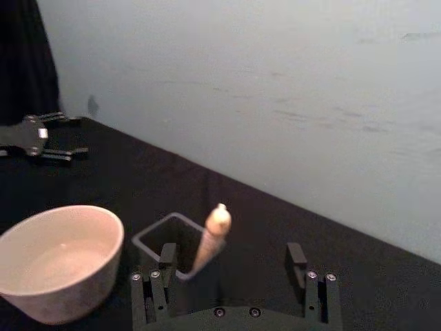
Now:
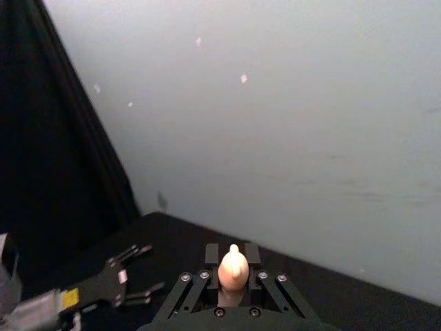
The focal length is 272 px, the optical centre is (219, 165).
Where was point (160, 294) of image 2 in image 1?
[83, 158]
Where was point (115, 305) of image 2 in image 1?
[30, 153]
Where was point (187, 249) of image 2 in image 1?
[112, 150]
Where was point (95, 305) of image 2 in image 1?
[5, 152]
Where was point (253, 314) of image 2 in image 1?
on the gripper
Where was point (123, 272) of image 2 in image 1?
[44, 130]
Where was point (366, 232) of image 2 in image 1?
[281, 149]
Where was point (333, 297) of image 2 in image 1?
[240, 199]
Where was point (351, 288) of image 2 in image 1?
[256, 196]
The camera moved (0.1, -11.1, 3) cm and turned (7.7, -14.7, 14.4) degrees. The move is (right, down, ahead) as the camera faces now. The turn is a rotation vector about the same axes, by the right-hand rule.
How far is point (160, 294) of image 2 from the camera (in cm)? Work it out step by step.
Same point in image 1: (83, 158)
Lens distortion: small
Corrected for the turn = (83, 158) rotated by (-7.7, 14.7, -14.4) degrees = (167, 217)
Parallax in y = 217 - 294 = -77 px
Pixels from centre = 217 - 165 = 52 px
Depth = (focal length * move down - pixels from centre * move ahead) / parallax = (272 * (-11.1) - 52 * 3) / (-77) = (-3019.2 - 156) / (-77) = -3175.2 / (-77) = 41.2 cm
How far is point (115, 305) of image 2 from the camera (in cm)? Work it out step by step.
Same point in image 1: (30, 153)
Lens distortion: small
Corrected for the turn = (30, 153) rotated by (-7.7, 14.7, -14.4) degrees = (124, 223)
Parallax in y = 223 - 305 = -82 px
Pixels from centre = 223 - 165 = 58 px
Depth = (focal length * move down - pixels from centre * move ahead) / parallax = (272 * (-11.1) - 58 * 3) / (-82) = (-3019.2 - 174) / (-82) = -3193.2 / (-82) = 38.9 cm
